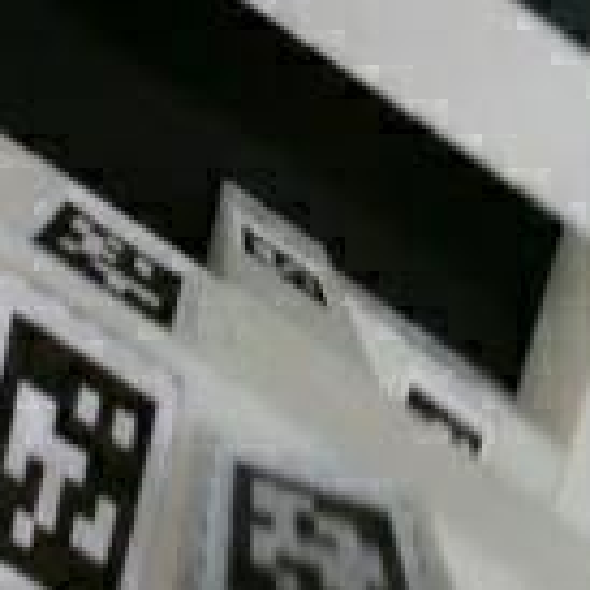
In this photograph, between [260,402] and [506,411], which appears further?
[506,411]

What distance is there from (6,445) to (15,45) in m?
0.10

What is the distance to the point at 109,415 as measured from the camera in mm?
92

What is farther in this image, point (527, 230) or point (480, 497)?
point (527, 230)

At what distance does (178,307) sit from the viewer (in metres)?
0.10

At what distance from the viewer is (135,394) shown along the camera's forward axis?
0.09 metres

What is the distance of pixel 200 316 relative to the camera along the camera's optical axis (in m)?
0.10

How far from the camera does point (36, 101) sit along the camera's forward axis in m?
0.18

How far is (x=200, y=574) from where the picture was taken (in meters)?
0.07

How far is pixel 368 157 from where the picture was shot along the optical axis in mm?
189

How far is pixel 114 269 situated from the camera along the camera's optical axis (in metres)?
0.10

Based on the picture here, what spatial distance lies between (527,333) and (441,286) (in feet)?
0.09

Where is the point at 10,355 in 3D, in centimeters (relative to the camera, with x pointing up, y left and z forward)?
(-0.5, 3.8, 9.0)

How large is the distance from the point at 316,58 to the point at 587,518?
0.317ft

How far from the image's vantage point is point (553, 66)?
16.3cm

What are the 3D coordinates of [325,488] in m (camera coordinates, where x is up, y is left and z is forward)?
(-0.014, -0.004, 0.088)

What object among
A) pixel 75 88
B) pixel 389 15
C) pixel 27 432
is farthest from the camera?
pixel 75 88

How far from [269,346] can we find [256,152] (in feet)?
0.27

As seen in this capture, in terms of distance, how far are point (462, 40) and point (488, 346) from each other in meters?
0.06

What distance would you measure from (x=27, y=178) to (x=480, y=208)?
5.07 inches

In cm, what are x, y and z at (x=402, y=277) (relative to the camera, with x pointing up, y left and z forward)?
(0.3, -3.0, 19.5)

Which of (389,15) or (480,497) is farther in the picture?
(389,15)

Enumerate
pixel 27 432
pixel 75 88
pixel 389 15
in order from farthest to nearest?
pixel 75 88, pixel 389 15, pixel 27 432
